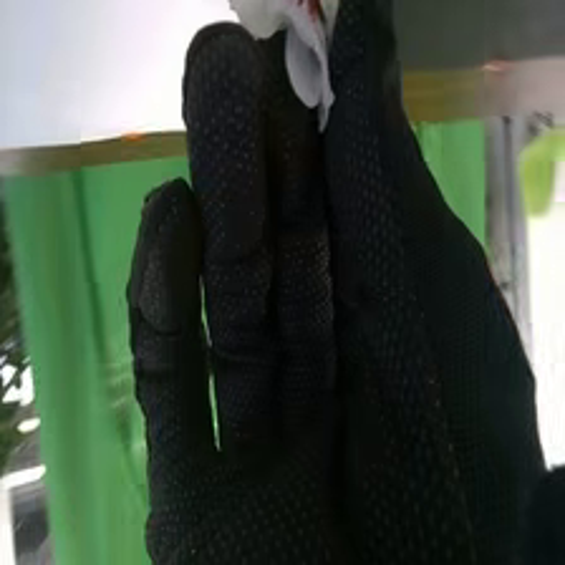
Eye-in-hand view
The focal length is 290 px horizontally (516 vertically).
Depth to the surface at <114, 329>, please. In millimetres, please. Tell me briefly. It's about 1078 mm away.
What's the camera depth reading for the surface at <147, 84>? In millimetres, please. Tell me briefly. Its depth is about 256 mm.
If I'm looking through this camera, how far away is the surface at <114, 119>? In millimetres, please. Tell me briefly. It's roughly 290 mm from the lens.
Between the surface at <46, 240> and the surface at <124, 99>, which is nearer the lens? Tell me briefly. That's the surface at <124, 99>.
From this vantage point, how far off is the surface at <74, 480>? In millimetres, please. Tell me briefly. Roughly 1041 mm.
